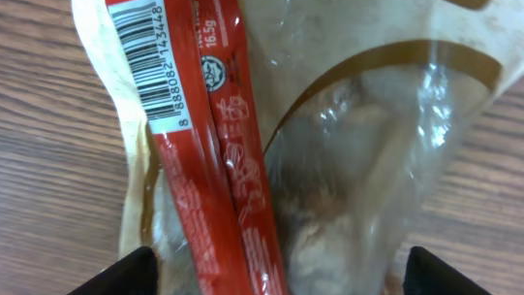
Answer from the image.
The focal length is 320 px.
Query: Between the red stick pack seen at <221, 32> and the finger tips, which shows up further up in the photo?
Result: The red stick pack seen at <221, 32>.
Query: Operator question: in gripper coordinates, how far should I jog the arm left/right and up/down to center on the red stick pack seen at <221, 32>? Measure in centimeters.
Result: Left by 1.2 cm, then up by 6.5 cm.
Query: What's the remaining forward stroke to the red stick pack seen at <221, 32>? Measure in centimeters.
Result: Approx. 0.8 cm.
